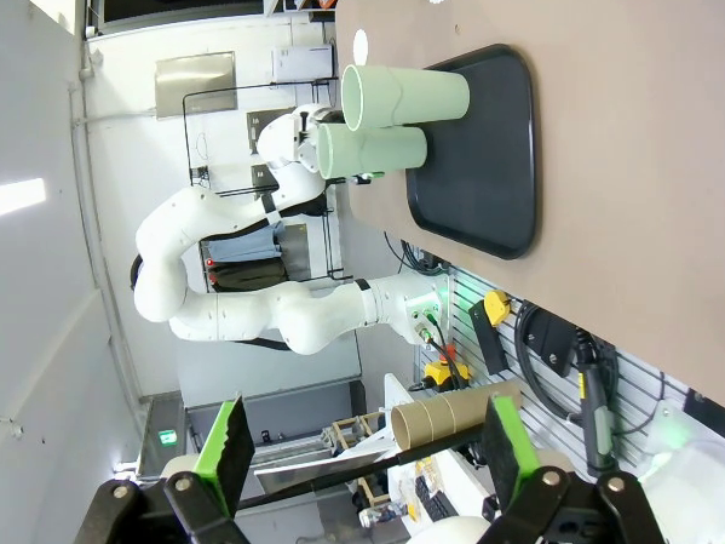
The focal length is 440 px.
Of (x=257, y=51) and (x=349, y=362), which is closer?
(x=257, y=51)

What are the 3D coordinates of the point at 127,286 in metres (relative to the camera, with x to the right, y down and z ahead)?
(-2.432, 0.133, 4.111)

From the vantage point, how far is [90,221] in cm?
369.8

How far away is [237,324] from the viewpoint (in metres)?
0.915

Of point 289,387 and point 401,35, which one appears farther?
point 289,387

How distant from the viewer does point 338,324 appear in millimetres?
974

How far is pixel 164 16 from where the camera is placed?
3.719 m

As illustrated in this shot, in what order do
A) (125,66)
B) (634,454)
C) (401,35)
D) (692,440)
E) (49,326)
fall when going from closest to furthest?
(692,440), (634,454), (401,35), (49,326), (125,66)

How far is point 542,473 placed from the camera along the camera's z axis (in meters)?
0.096

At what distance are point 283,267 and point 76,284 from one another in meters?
1.994

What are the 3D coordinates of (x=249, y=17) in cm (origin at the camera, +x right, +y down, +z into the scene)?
(-112.9, -258.9, 384.7)

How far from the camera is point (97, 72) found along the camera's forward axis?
357.3cm

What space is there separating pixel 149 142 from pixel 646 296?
4.452 metres

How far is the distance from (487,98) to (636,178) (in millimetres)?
246

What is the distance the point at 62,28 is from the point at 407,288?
4082 mm

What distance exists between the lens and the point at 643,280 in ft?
1.113

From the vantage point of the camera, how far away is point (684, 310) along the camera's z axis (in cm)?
29.7

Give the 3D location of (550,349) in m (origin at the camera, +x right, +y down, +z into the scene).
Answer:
(0.308, 0.125, 0.669)

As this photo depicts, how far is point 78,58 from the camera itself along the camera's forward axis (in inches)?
133.79

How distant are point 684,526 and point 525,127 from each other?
48.2cm

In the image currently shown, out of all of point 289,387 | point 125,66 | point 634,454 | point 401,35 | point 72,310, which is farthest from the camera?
point 289,387

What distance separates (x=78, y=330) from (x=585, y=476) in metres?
3.744

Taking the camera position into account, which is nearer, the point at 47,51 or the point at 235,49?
the point at 47,51
